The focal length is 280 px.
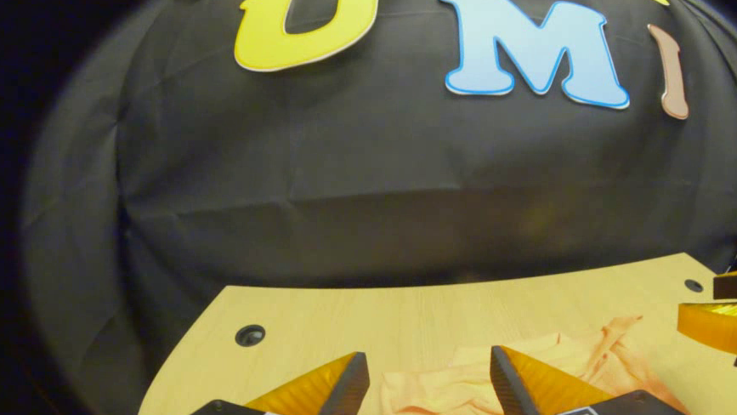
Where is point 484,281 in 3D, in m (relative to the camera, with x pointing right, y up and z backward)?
(0.200, -0.148, -0.428)

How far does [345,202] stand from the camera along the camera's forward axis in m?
0.459

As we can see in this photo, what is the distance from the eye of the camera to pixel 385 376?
0.259 meters

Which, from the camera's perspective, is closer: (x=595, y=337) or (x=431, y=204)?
(x=595, y=337)

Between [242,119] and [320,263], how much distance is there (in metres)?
0.349

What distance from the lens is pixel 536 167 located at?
377mm

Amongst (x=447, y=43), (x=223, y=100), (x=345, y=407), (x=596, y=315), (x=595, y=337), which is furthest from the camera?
(x=223, y=100)

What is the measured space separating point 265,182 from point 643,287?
750 mm

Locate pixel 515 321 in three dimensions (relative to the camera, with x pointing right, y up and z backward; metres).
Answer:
(0.205, -0.185, -0.313)

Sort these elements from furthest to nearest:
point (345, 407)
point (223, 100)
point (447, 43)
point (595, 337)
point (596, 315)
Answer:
point (223, 100) → point (447, 43) → point (596, 315) → point (595, 337) → point (345, 407)

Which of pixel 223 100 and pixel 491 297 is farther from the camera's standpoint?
pixel 223 100

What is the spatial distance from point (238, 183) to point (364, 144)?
0.263 m

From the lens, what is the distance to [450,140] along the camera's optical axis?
400mm

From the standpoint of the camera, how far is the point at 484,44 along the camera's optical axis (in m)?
0.344

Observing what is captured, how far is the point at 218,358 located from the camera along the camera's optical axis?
30.7cm

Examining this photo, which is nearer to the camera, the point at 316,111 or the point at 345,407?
the point at 345,407

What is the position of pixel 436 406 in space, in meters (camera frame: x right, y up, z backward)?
(0.056, -0.226, -0.197)

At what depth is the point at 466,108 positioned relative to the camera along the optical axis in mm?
383

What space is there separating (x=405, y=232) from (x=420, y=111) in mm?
227

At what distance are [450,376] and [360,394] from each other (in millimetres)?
200

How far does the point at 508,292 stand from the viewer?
0.384m

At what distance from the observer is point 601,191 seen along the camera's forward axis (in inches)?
14.21

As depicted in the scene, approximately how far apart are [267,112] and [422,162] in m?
0.300
